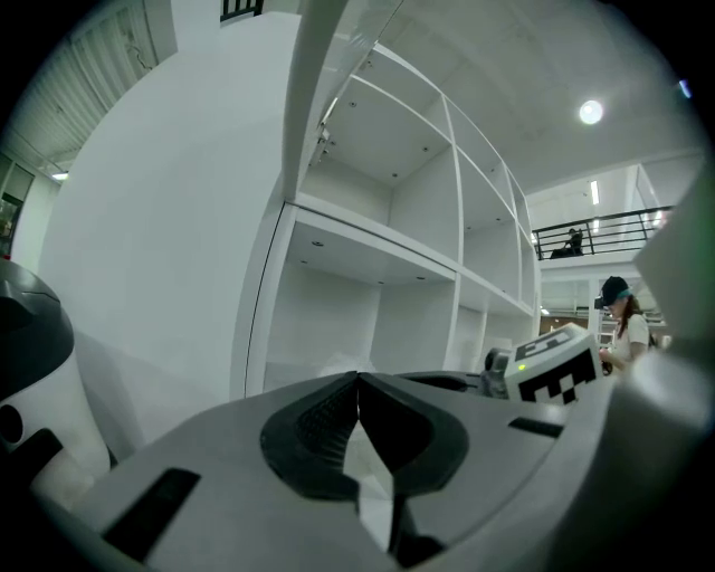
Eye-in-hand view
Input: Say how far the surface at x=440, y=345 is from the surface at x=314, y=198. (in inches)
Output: around 11.1in
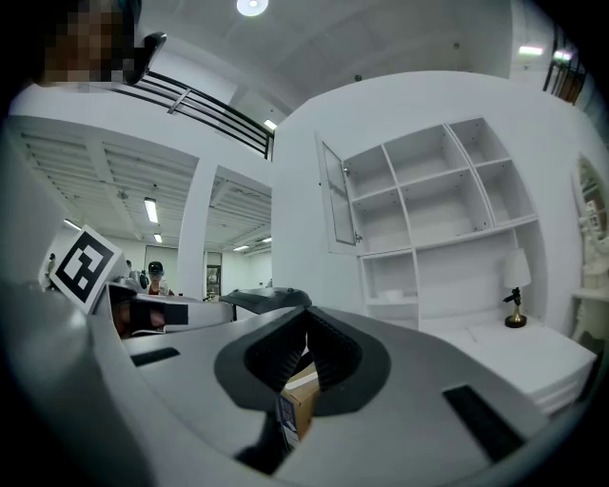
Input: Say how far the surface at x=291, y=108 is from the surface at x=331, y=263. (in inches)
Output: around 165.6in
